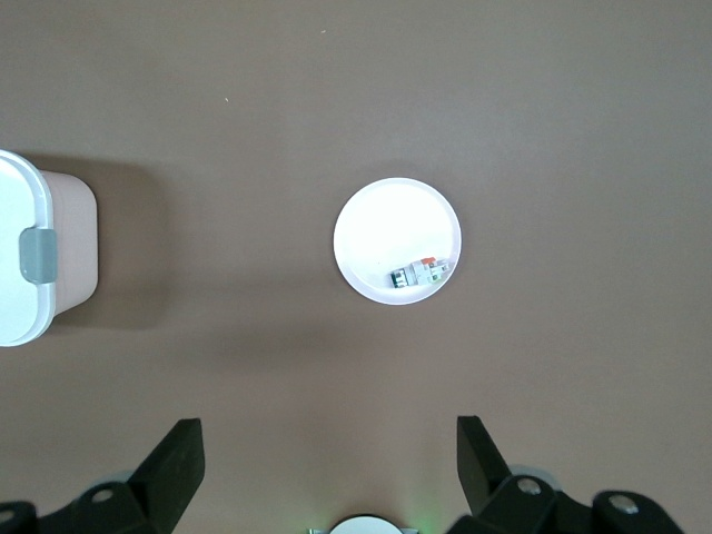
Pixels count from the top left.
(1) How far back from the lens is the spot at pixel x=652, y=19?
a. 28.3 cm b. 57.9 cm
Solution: b
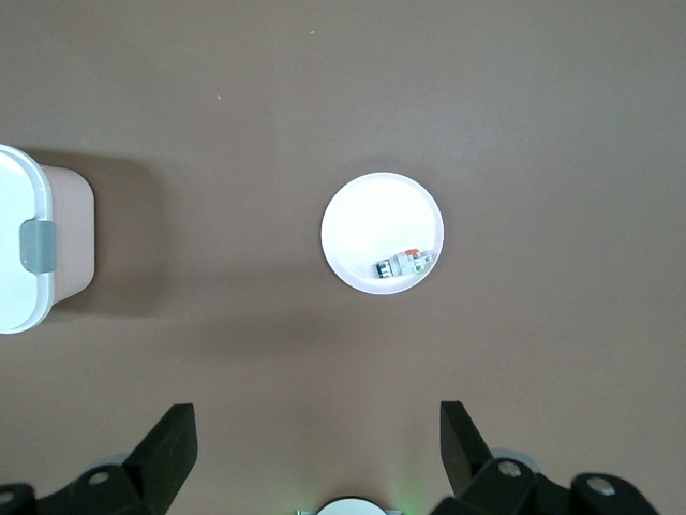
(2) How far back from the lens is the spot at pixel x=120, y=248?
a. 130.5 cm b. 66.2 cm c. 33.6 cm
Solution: b
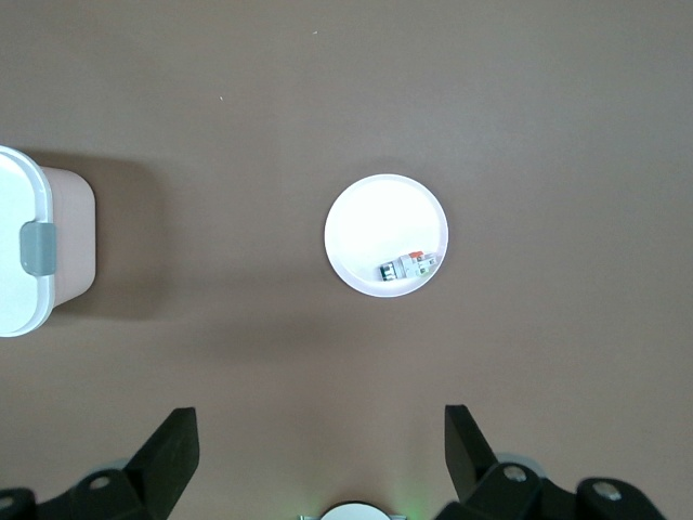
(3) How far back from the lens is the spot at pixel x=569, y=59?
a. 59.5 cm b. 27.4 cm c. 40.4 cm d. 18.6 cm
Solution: a
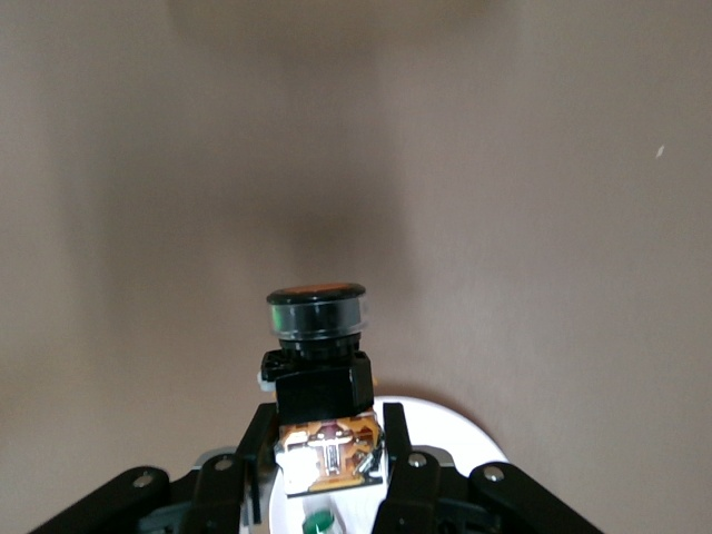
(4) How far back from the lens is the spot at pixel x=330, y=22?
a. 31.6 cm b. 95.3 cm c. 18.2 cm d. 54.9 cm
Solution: a
